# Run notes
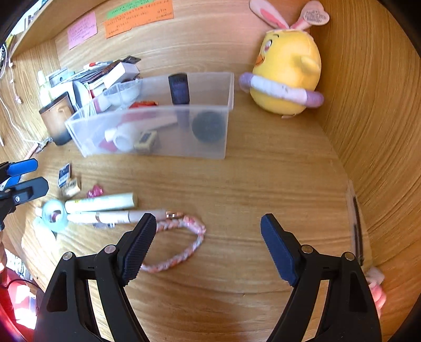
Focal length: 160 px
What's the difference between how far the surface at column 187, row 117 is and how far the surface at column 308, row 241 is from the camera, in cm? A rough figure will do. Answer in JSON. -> {"result_cm": 4}
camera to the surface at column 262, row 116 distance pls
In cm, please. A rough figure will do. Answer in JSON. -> {"result_cm": 28}
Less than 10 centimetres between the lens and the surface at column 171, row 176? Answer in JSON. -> {"result": false}
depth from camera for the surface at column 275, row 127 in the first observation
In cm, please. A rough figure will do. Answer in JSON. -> {"result_cm": 25}
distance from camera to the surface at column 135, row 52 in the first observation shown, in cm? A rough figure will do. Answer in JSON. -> {"result_cm": 31}
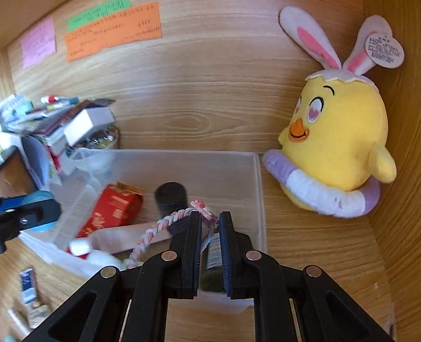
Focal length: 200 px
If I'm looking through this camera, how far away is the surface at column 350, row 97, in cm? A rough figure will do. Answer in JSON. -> {"result_cm": 15}
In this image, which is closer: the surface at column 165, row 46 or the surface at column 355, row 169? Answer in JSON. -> {"result": "surface at column 355, row 169"}
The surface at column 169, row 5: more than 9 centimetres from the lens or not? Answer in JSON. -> {"result": true}
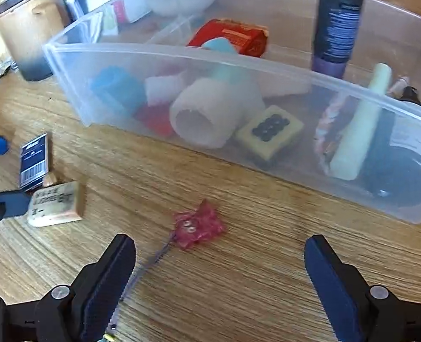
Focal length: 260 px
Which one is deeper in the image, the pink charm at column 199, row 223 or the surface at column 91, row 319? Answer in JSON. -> {"result": "pink charm at column 199, row 223"}
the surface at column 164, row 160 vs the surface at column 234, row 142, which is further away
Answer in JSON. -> {"result": "surface at column 164, row 160"}
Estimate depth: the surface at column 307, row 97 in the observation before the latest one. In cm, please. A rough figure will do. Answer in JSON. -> {"result_cm": 19}
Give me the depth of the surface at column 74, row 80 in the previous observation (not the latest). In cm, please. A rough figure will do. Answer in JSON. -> {"result_cm": 29}
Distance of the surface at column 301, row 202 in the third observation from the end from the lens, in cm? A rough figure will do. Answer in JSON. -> {"result_cm": 15}
